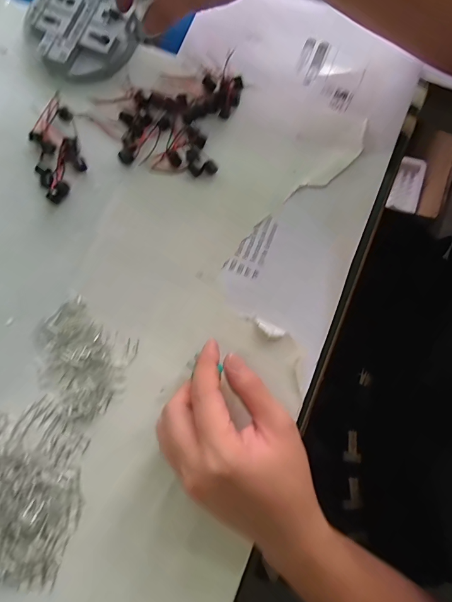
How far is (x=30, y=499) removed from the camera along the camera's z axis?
0.298 meters

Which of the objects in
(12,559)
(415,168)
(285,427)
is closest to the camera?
(285,427)

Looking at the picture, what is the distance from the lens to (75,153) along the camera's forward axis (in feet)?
1.080

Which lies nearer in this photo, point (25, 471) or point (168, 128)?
point (25, 471)

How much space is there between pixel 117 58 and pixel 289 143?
17.8 centimetres

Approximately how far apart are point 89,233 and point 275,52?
0.245 m

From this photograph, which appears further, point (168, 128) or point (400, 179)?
point (400, 179)

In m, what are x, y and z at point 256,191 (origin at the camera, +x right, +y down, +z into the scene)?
(0.028, -0.097, 0.322)

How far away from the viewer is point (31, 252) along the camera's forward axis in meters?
0.332

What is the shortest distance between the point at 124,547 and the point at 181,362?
0.850ft

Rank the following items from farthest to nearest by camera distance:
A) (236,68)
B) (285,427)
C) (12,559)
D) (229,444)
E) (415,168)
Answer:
(415,168), (236,68), (12,559), (285,427), (229,444)

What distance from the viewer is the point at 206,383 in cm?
26.1

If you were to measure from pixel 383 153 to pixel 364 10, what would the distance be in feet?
0.355

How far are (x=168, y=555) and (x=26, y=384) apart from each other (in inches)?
11.01

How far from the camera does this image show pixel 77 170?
1.082ft

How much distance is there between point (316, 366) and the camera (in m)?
0.300

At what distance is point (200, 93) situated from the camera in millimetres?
331

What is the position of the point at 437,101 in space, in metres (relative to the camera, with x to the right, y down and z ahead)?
(0.205, -0.195, 0.340)

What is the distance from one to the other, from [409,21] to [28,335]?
0.395 meters

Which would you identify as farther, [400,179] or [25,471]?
[400,179]

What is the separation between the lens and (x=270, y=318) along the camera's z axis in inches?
12.16

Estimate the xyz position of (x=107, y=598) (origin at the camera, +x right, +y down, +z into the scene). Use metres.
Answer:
(-0.112, 0.283, 0.376)

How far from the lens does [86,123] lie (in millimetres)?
334
